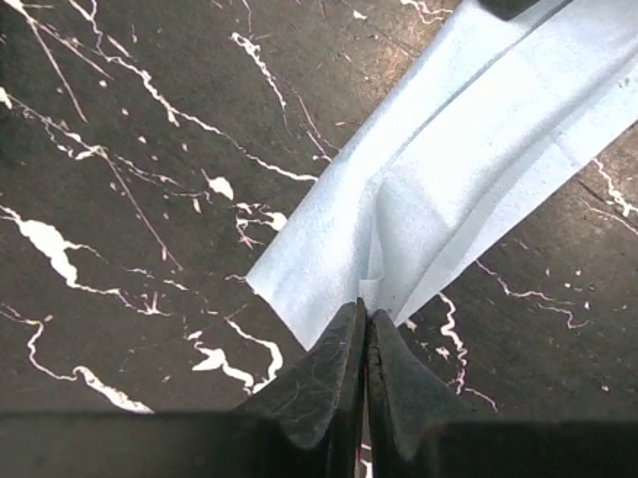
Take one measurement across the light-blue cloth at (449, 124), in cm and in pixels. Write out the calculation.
Actual size ≈ 5.6 cm
Edge pixels: (406, 75), (528, 213)
Apparent size = √((528 - 406)² + (213 - 75)²) = 184 px
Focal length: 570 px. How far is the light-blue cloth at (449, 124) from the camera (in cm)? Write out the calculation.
Depth = focal length · actual size / apparent size = 570 · 5.6 / 184 = 17.3 cm
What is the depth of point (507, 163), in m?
0.171
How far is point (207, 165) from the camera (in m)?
0.188
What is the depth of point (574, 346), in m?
0.186
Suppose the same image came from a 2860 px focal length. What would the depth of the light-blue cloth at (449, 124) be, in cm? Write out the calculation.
Depth = focal length · actual size / apparent size = 2860 · 5.6 / 184 = 87.0 cm
